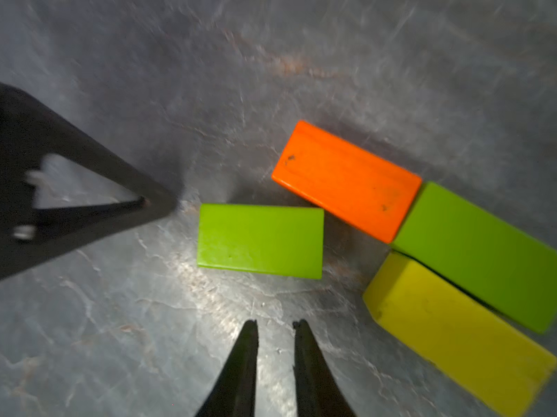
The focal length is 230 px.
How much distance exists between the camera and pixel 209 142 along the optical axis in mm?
143

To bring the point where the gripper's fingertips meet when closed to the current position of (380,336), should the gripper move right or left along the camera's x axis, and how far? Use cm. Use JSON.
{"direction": "right", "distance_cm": 5.4}

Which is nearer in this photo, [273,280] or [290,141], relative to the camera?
[290,141]

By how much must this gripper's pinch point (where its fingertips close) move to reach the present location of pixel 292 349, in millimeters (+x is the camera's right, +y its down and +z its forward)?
(10, 23, 34)

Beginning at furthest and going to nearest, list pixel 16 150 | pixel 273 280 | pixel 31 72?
pixel 31 72, pixel 273 280, pixel 16 150

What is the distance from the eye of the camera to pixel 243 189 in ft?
0.453

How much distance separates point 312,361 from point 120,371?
0.140m

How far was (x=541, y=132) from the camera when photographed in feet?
0.384

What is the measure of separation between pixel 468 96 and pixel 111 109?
0.215m

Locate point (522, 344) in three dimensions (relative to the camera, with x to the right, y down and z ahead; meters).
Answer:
(0.089, 0.047, 0.090)

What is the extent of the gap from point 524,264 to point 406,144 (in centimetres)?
6.7

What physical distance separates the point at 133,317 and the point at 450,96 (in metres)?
0.217

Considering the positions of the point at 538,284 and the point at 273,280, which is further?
the point at 273,280

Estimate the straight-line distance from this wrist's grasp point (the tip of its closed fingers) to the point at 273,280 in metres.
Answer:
0.038

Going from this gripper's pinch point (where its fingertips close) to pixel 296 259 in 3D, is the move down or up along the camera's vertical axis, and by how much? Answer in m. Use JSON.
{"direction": "up", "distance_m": 0.028}

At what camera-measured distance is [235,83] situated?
14.2 centimetres

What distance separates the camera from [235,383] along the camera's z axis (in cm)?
6.4

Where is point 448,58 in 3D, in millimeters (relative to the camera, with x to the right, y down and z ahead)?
(89, -74, 125)

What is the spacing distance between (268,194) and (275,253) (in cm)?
4.1

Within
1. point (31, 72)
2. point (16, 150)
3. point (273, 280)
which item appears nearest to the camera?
point (16, 150)

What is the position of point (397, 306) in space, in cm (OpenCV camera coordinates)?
(4.7, 3.6, 9.6)

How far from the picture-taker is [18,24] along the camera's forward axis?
173 mm

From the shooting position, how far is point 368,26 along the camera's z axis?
0.131 metres

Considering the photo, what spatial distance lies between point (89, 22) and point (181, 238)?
6.41 inches

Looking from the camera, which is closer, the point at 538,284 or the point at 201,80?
the point at 538,284

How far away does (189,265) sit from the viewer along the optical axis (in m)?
0.141

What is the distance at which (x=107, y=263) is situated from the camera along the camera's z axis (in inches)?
5.88
